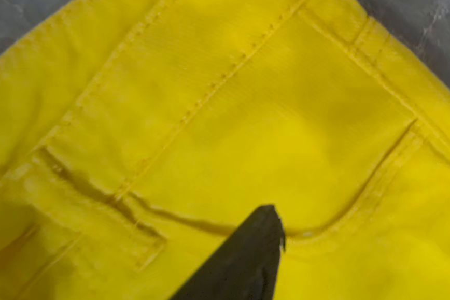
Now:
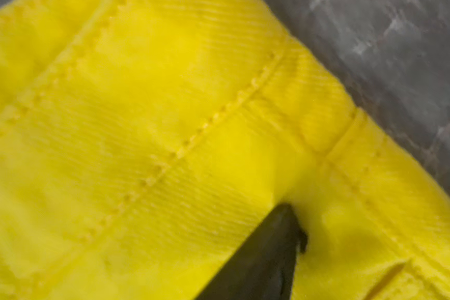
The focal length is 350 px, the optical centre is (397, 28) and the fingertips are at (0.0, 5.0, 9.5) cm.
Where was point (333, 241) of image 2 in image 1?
[361, 111]
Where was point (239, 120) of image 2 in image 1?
[291, 25]
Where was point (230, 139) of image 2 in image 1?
[285, 39]
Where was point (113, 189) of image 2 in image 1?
[205, 78]
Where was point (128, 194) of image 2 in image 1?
[214, 83]
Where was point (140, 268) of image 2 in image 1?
[218, 143]
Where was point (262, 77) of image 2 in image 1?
out of view
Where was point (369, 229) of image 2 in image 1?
[385, 97]
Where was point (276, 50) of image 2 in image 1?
out of view
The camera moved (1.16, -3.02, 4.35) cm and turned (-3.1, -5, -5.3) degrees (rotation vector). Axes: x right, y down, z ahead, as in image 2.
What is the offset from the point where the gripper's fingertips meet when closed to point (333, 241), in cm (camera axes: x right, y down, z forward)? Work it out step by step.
Match in image 1: (361, 111)
Lens distortion: small
Corrected for the turn = (361, 111) rotated by (3.1, 5, 5.3) degrees = (385, 89)
Parallax in y = 89 - 241 = -152 px
Pixels from centre = 89 - 28 = 61 px
Depth = (focal length * move down - pixels from centre * move ahead) / parallax = (350 * (-3.02) - 61 * 4.35) / (-152) = (-1057 - 265.35) / (-152) = -1322.35 / (-152) = 8.7 cm
Right of the camera: about -1.6 cm
Down from the camera: about 5.0 cm
Offset = (right, down, depth) - fingertips = (-1.6, 5.0, 8.7) - (0.0, 5.0, 9.5) = (-1.6, 0.0, -0.8) cm
Between the fingers? yes
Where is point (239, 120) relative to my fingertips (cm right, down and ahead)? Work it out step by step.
Match in image 1: (291, 25)
Lens distortion: small
Corrected for the turn = (291, 25) rotated by (3.1, 5, 5.3) degrees = (325, -2)
Parallax in y = -2 - 120 = -122 px
Pixels from centre = -2 - 28 = -30 px
Depth = (focal length * move down - pixels from centre * move ahead) / parallax = (350 * (-3.02) - (-30) * 4.35) / (-122) = (-1057 - (-130.5)) / (-122) = -926.5 / (-122) = 7.6 cm
Right of the camera = (x - centre x) * depth / focal length = (239 - 397) * 7.6 / 350 = -3.4 cm
Down from the camera = (y - centre y) * depth / focal length = (120 - 28) * 7.6 / 350 = 2.0 cm
Offset = (right, down, depth) - fingertips = (-3.4, 2.0, 7.6) - (0.0, 5.0, 9.5) = (-3.4, -3.0, -1.9) cm
Between the fingers? no
